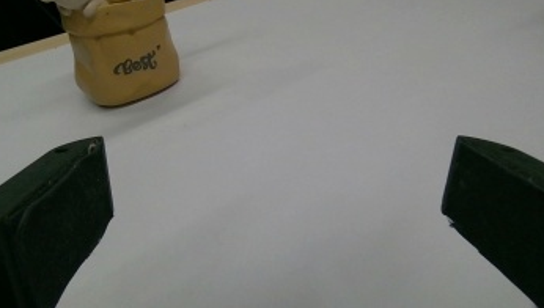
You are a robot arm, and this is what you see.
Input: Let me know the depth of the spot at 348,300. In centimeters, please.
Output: I'd estimate 14.9 cm.
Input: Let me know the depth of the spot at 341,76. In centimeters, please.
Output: I'd estimate 28.8 cm.
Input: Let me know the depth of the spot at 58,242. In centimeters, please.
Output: I'd estimate 6.7 cm.
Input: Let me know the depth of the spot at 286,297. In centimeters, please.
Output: I'd estimate 15.1 cm.
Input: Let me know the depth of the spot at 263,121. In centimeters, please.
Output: I'd estimate 24.5 cm.
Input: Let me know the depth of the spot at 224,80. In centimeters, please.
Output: I'd estimate 29.1 cm.
